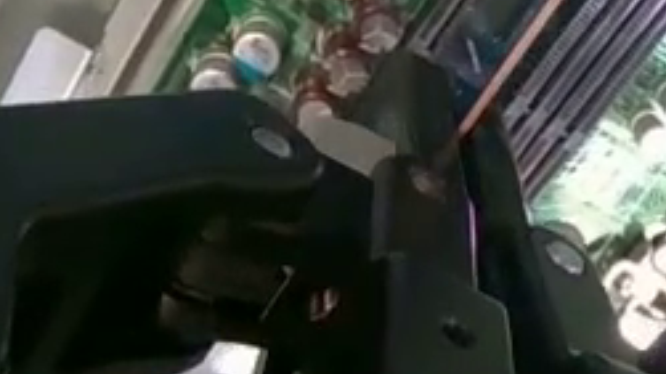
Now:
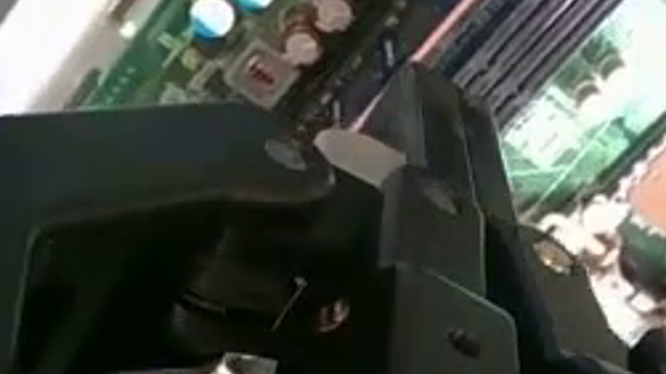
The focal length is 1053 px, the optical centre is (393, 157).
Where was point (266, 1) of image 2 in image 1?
[272, 67]
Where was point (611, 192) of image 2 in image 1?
out of view
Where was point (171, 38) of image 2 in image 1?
hidden
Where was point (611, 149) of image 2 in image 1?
out of view
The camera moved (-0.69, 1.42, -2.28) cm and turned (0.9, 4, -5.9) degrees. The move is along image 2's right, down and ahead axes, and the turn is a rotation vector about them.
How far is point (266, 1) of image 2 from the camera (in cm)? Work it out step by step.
Match in image 1: (272, 67)
Lens distortion: small
With the camera's turn undone = (272, 67) rotated by (-0.9, -4, 5.9) degrees = (206, 67)
Disparity in y = 67 - 1 = 66 px
Pixels from centre = 67 - 157 = -90 px
Depth = (focal length * move down - pixels from centre * move ahead) / disparity = (1053 * 1.42 - (-90) * (-2.28)) / 66 = (1495.26 - 205.2) / 66 = 1290.06 / 66 = 19.5 cm
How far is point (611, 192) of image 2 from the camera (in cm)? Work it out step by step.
Match in image 1: out of view, so can't triangulate
Depth: about 22.6 cm
